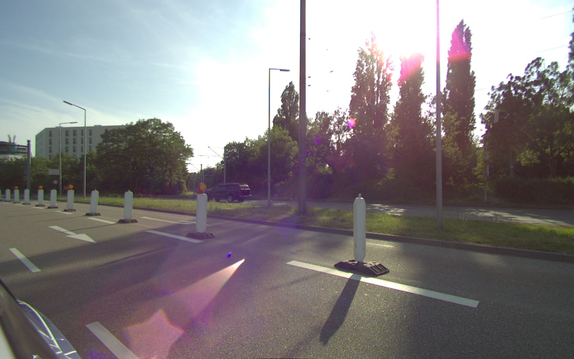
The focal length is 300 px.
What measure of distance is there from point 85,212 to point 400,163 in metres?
37.7

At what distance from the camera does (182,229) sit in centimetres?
992

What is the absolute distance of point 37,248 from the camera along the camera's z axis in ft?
23.8

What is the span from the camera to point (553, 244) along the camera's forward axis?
228 inches

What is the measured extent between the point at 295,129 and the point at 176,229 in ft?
167

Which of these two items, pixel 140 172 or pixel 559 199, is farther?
pixel 140 172

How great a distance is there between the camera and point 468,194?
2407 centimetres

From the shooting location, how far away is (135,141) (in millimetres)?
47955

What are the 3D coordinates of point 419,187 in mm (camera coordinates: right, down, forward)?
(12523, 817, 27330)

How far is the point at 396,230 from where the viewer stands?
7885 mm

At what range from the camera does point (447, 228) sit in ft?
25.9

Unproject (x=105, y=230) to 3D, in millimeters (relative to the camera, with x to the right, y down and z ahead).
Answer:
(-5767, 1652, 9740)

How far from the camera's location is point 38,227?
35.9 ft

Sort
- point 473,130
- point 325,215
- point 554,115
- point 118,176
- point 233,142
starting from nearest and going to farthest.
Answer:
point 325,215
point 554,115
point 473,130
point 118,176
point 233,142

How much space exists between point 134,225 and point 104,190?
57547 millimetres

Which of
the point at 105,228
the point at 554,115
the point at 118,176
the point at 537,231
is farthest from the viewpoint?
the point at 118,176

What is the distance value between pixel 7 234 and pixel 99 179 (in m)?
55.5

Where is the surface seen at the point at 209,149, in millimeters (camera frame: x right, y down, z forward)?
(-10090, -3927, 41169)

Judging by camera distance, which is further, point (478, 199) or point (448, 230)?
point (478, 199)

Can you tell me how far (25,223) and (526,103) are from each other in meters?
30.9

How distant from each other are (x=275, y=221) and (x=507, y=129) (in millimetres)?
26400

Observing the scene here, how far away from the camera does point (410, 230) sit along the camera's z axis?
770cm

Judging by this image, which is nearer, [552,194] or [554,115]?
[554,115]
